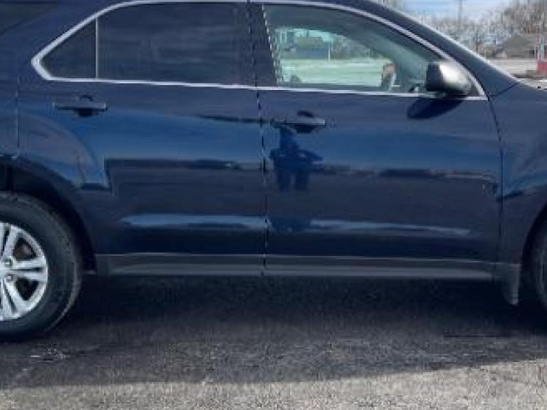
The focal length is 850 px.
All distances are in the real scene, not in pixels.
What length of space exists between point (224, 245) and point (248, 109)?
71 centimetres

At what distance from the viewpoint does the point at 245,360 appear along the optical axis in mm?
4293

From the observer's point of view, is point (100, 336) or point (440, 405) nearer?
point (440, 405)

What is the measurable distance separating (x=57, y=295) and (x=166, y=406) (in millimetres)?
1051

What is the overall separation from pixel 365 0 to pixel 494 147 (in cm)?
104

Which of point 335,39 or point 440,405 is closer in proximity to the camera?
point 440,405

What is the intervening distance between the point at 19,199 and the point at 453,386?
2.39 m

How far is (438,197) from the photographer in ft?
14.3

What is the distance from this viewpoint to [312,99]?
4.37 m

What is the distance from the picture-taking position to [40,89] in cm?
437

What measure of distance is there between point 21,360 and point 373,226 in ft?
6.29

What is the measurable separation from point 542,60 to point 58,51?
4757 centimetres

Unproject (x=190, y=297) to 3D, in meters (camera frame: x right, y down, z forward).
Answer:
(-0.53, 0.59, 5.40)

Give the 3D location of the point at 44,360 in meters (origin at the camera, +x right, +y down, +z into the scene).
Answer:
(-1.16, 0.79, 4.29)

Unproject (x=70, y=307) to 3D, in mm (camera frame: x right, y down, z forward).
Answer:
(-1103, 556, 4602)

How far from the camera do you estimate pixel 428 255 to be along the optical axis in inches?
175

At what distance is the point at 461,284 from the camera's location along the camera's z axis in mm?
5628

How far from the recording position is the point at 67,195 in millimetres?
4381

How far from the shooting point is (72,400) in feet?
12.5

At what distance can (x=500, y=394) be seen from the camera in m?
3.86

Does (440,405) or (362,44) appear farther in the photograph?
(362,44)
